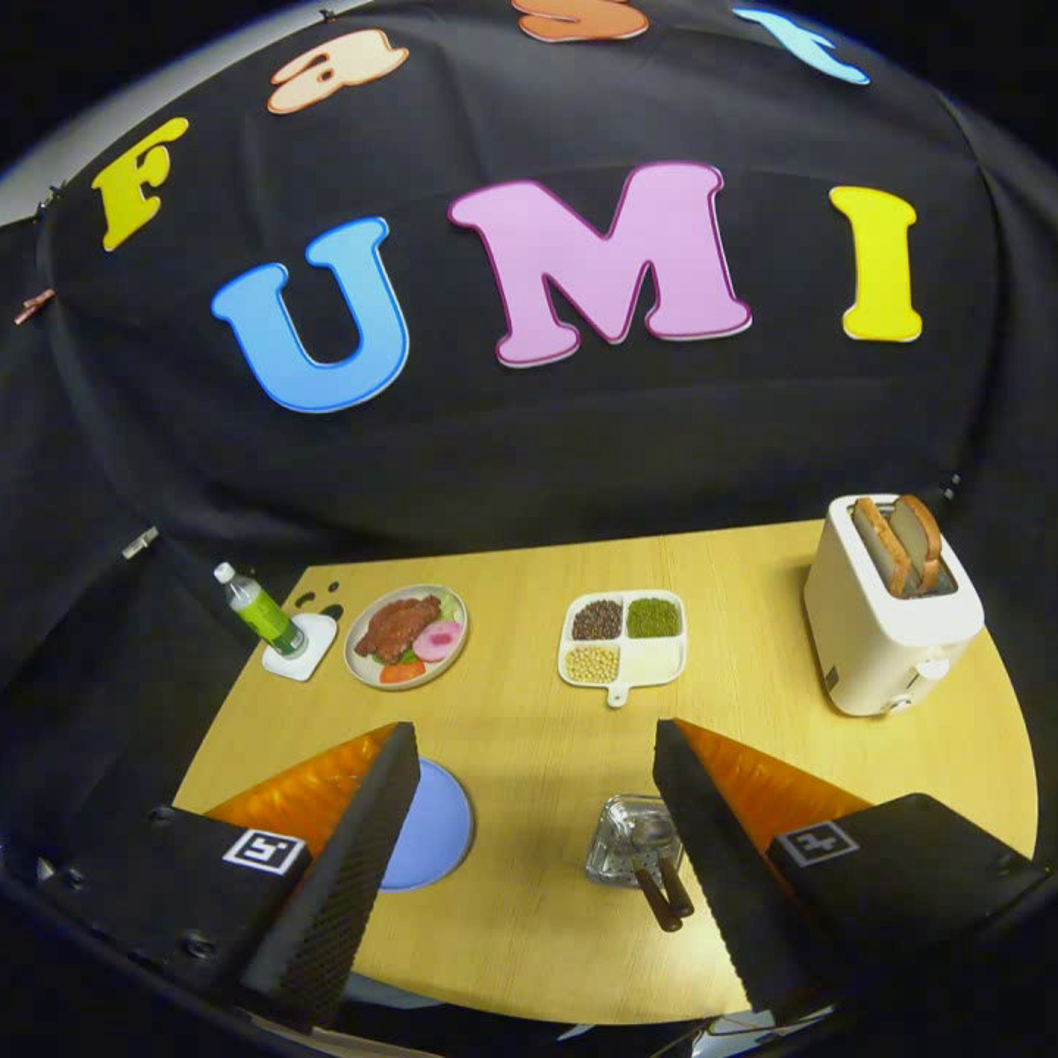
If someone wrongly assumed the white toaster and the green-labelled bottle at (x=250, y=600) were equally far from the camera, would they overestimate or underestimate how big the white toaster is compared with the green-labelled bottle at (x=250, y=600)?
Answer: Overestimate
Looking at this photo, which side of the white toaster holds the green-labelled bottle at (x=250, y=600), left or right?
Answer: Left
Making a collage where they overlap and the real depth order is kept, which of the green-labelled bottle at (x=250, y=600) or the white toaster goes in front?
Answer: The white toaster
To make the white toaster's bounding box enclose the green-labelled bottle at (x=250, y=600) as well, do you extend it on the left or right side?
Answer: Left
